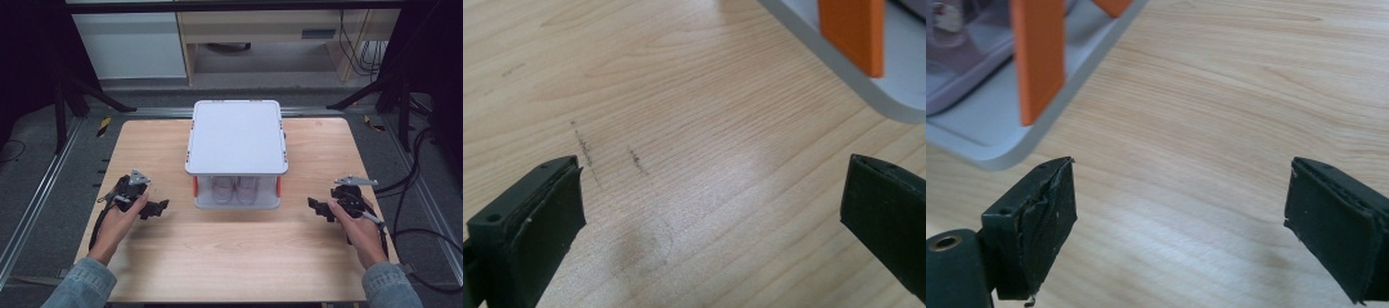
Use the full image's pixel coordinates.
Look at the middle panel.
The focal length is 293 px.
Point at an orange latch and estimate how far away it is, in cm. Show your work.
Location: (855, 26)
Edges: (821, 33), (883, 33)
Size in the image = 883 - 821 = 62 px
Real size ≈ 3.0 cm
Depth = focal length · real size / size in the image = 293 · 3.0 / 62 = 14.2 cm
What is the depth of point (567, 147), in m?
0.150
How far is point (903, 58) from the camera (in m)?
0.152
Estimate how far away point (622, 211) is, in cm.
13.5
